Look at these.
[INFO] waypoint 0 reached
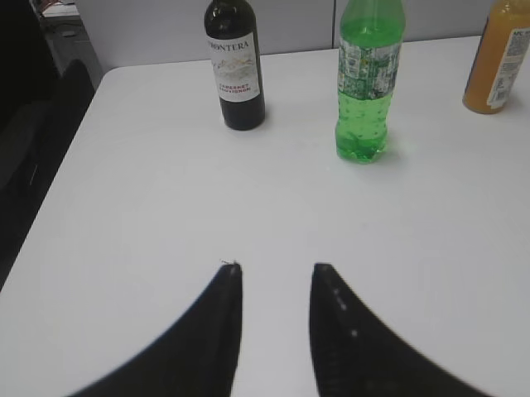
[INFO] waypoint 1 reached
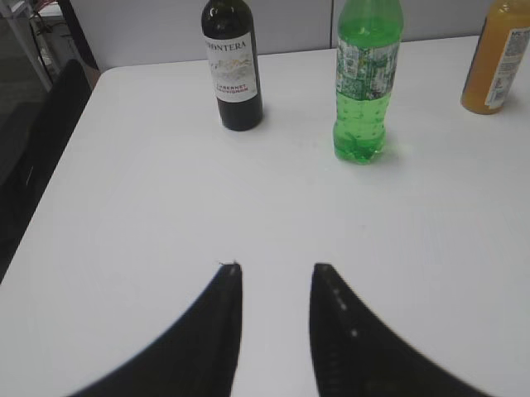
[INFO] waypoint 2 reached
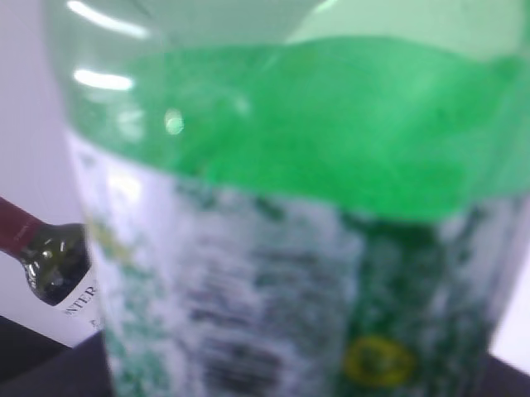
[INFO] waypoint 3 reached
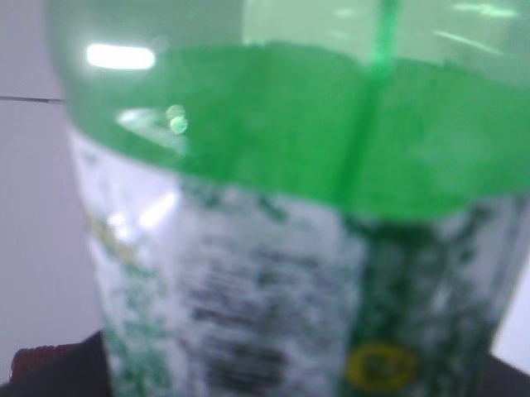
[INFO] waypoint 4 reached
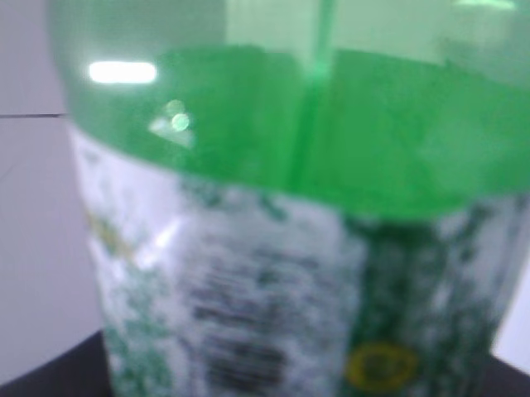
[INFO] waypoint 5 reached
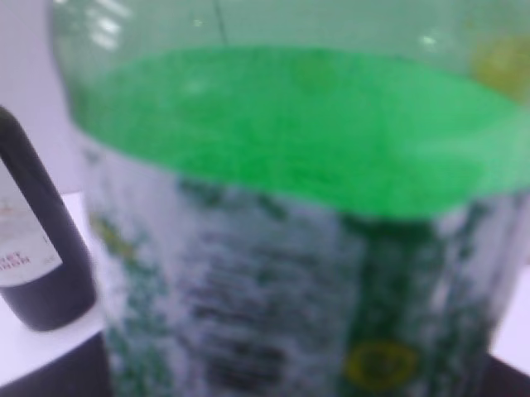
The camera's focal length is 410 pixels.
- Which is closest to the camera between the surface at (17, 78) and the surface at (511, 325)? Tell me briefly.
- The surface at (511, 325) is closer to the camera.
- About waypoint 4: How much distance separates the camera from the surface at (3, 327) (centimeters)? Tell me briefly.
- I'd estimate 46.0 cm.
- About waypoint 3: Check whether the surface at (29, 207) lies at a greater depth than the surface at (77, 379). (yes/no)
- Yes.
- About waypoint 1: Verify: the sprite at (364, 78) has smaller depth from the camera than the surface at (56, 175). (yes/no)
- Yes.
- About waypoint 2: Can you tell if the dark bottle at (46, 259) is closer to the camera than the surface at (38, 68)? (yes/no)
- Yes.
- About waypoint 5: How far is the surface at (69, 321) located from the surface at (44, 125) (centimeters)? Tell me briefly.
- 24.6 cm
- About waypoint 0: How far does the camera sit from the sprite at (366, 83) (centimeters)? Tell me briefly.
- 40.5 cm from the camera.
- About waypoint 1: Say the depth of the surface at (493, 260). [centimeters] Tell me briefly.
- Maybe 39.5 cm.
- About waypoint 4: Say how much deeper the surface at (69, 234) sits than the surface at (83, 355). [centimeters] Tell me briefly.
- Around 36.5 cm, I think.
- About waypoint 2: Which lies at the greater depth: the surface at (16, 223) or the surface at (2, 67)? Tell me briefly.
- My answer is the surface at (2, 67).
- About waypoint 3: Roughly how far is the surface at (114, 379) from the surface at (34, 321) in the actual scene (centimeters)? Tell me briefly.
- Somewhere around 48.1 cm.
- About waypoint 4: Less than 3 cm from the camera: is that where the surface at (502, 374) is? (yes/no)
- No.
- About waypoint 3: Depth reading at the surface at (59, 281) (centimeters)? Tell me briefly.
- Roughly 45.1 cm from the viewpoint.
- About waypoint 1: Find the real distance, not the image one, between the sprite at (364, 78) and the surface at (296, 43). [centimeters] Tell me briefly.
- That's roughly 31.2 cm.
